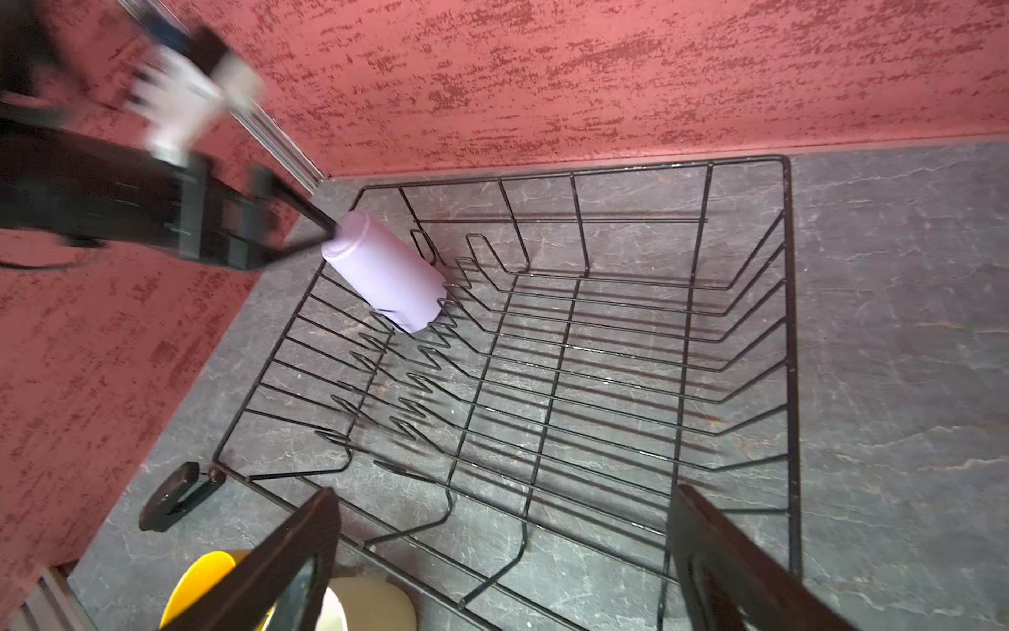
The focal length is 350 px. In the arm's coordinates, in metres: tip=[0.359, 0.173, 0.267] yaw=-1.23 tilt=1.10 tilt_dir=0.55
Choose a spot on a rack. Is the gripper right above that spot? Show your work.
Rack: at (502, 437)
Where the gripper would land: (615, 548)
Error right in the picture ≈ -0.096 m
Error up in the picture ≈ 0.090 m
Picture right, in the arm's axes = (cos(yaw), sin(yaw)) = (cos(-1.23), sin(-1.23)) = (0.334, -0.942)
Picture up, in the arm's axes = (-sin(yaw), cos(yaw)) = (0.942, 0.334)
Move = error right * picture right + error up * picture up = -0.096 * (0.334, -0.942) + 0.090 * (0.942, 0.334) = (0.053, 0.120) m
Target = tip + move = (0.359, 0.173) + (0.053, 0.120) = (0.412, 0.293) m
Length of the move = sqrt(0.053^2 + 0.120^2) = 0.131 m
Lined up (within 0.02 m)? 0.131 >= 0.02, so no
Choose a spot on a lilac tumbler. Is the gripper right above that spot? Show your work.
Lilac tumbler: at (383, 268)
Where the gripper would land: (615, 548)
Error right in the picture ≈ -0.179 m
Error up in the picture ≈ 0.225 m
Picture right, in the arm's axes = (cos(yaw), sin(yaw)) = (cos(-1.23), sin(-1.23)) = (0.334, -0.942)
Picture up, in the arm's axes = (-sin(yaw), cos(yaw)) = (0.942, 0.334)
Move = error right * picture right + error up * picture up = -0.179 * (0.334, -0.942) + 0.225 * (0.942, 0.334) = (0.152, 0.244) m
Target = tip + move = (0.359, 0.173) + (0.152, 0.244) = (0.511, 0.417) m
Length of the move = sqrt(0.152^2 + 0.244^2) = 0.287 m
Lined up (within 0.02 m)? 0.287 >= 0.02, so no
